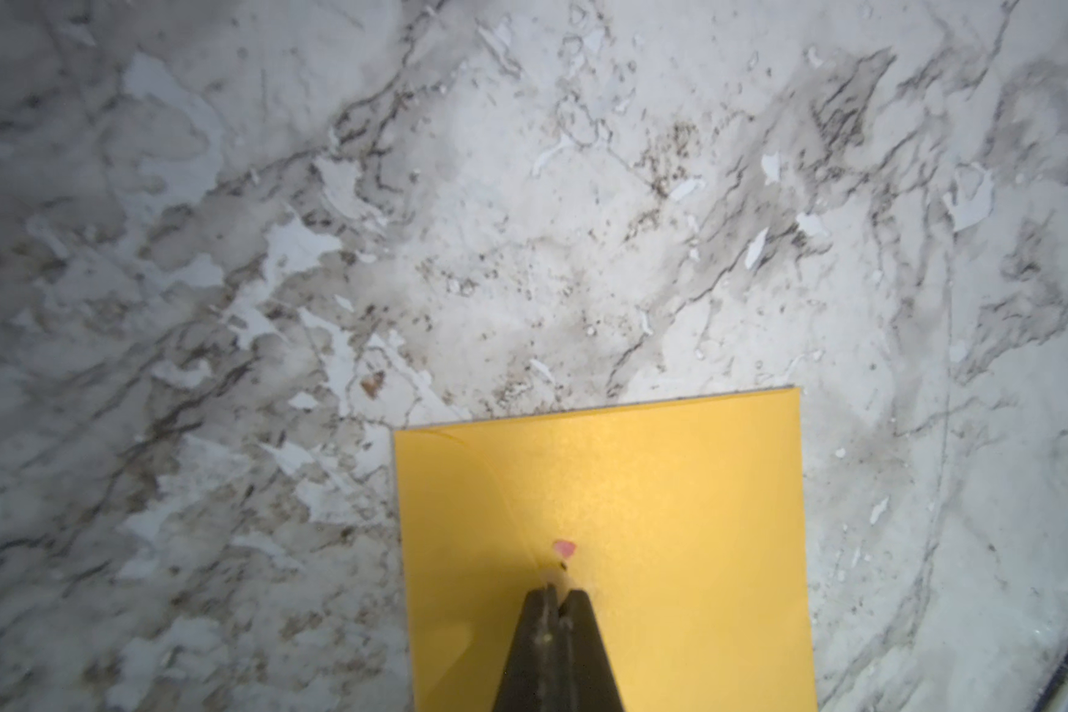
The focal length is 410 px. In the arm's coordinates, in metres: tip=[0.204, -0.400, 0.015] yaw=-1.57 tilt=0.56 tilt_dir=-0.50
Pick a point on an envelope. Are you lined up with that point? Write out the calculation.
Envelope: at (603, 509)
Where the gripper would land: (544, 599)
Gap right in the image ≈ 0.015 m
Gap up in the image ≈ 0.019 m
Image right, in the arm's axes = (cos(yaw), sin(yaw)) = (cos(-1.57), sin(-1.57)) = (0.001, -1.000)
Image up, in the arm's axes = (-sin(yaw), cos(yaw)) = (1.000, 0.001)
Move = gap right · image right + gap up · image up = 0.015 · (0.001, -1.000) + 0.019 · (1.000, 0.001) = (0.019, -0.015) m
New position = tip + move = (0.204, -0.400) + (0.019, -0.015) = (0.223, -0.415) m
Distance to move = √(0.019² + (-0.015)²) = 0.024 m
Lined up (within 0.02 m)? 0.024 ≥ 0.02, so no
